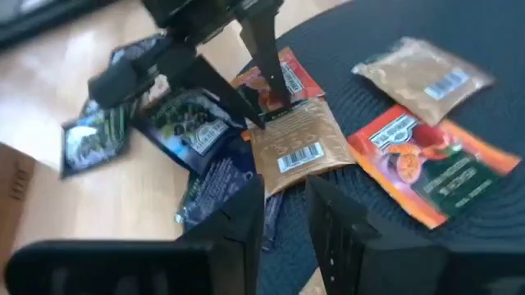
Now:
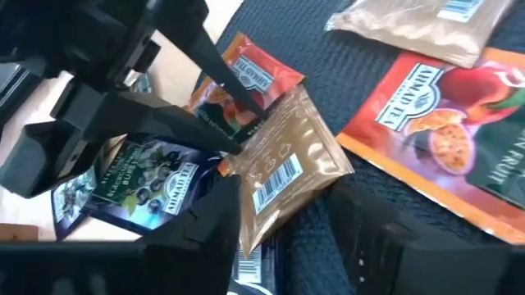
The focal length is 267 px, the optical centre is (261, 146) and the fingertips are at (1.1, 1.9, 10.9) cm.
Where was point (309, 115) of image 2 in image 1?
[331, 121]
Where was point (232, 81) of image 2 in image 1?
[279, 78]
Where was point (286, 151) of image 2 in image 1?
[311, 139]
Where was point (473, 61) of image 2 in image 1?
[435, 123]
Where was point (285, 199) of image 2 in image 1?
[308, 168]
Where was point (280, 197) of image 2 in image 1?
[304, 166]
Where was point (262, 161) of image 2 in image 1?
[287, 139]
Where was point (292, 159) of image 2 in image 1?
[316, 145]
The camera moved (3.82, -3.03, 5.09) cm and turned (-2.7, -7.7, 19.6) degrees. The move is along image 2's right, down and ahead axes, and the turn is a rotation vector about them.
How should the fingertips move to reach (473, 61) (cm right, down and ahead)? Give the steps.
In image 1: (435, 123)
Lens distortion: small
Corrected for the turn = (435, 123) rotated by (2.7, 7.7, -19.6) degrees = (470, 37)
Disparity in y = 37 - 61 = -24 px
Pixels from centre = 37 - 146 = -109 px
Depth = (focal length · move down - pixels from centre · move ahead) / disparity = (267 · (-3.03) - (-109) · 5.09) / (-24) = (-809.01 - (-554.81)) / (-24) = -254.2 / (-24) = 10.6 cm
Right of the camera ≈ 8.5 cm
Down from the camera ≈ -3.5 cm
From the fingertips = (right, down, depth) - fingertips = (8.5, -3.5, 10.6) - (1.1, 1.9, 10.9) = (7.4, -5.4, -0.3) cm
Is that point where the fingertips would close? no
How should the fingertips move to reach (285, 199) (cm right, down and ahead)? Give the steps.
In image 1: (308, 168)
Lens distortion: small
Corrected for the turn = (308, 168) rotated by (2.7, 7.7, -19.6) degrees = (348, 132)
Disparity in y = 132 - 199 = -67 px
Pixels from centre = 132 - 146 = -14 px
Depth = (focal length · move down - pixels from centre · move ahead) / disparity = (267 · (-3.03) - (-14) · 5.09) / (-67) = (-809.01 - (-71.26)) / (-67) = -737.75 / (-67) = 11.0 cm
Right of the camera = (x - centre x) · depth / focal length = (285 - 261) · 11.0 / 267 = 1.0 cm
Down from the camera = (y - centre y) · depth / focal length = (199 - 146) · 11.0 / 267 = 2.2 cm
From the fingertips = (right, down, depth) - fingertips = (1.0, 2.2, 11.0) - (1.1, 1.9, 10.9) = (-0.1, 0.3, 0.1) cm
Is that point where the fingertips would close? yes
